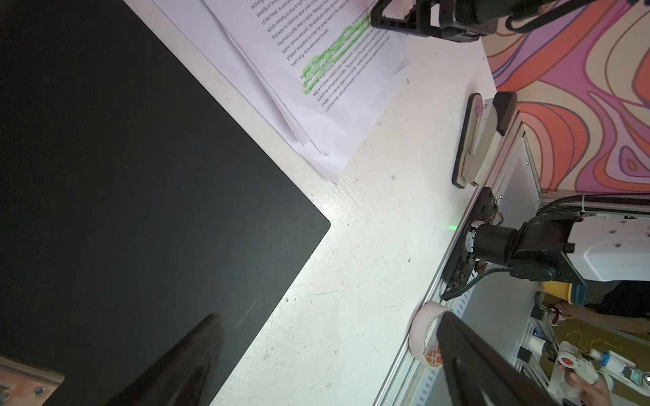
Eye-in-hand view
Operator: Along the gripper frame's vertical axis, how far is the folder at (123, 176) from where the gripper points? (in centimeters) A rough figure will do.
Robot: 3 centimeters up
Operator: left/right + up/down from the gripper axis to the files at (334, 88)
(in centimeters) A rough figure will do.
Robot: 1 centimeter to the right, 8 centimeters up
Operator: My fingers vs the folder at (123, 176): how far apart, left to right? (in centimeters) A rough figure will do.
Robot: 14 centimeters to the left
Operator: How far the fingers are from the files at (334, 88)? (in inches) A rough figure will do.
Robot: 9 inches
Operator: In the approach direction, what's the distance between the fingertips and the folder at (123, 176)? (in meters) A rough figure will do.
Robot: 0.09 meters
